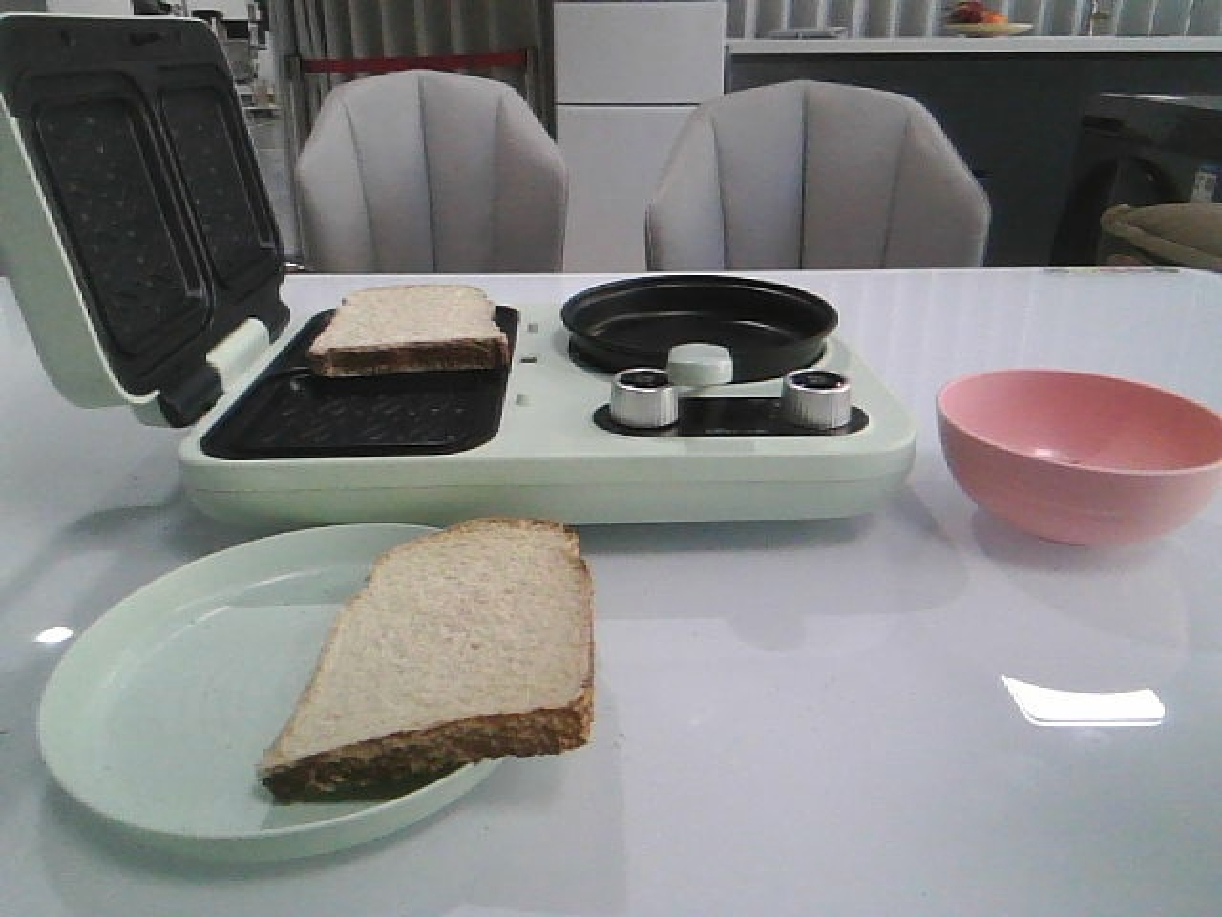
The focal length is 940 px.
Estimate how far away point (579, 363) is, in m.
0.543
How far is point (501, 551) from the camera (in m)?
0.398
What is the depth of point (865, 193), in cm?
139.1
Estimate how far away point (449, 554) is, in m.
0.403
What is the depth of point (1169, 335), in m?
0.781
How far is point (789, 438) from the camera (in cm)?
44.7
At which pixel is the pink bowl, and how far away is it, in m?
(1066, 455), 0.519 m
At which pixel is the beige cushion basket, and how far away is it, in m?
(1188, 232), 1.559 m
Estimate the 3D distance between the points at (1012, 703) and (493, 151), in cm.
162.0
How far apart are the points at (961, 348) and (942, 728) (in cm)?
48.1
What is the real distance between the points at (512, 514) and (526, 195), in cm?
143.0
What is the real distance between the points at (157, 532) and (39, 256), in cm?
16.0
